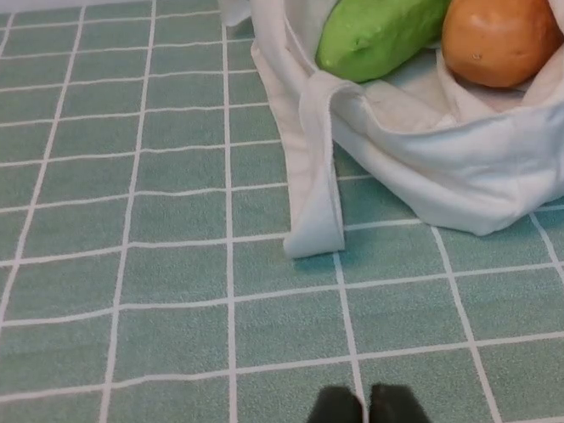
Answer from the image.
range to pixel (541, 130): 30 centimetres
pixel (421, 36) distance to camera: 43 centimetres
pixel (234, 132) or pixel (514, 357) in front: pixel (514, 357)
pixel (234, 132) → pixel (463, 172) length: 14 centimetres
pixel (133, 91) z distance from camera: 45 centimetres
sensor-to-pixel (463, 172) distance: 32 centimetres
pixel (173, 112) distance to camera: 43 centimetres
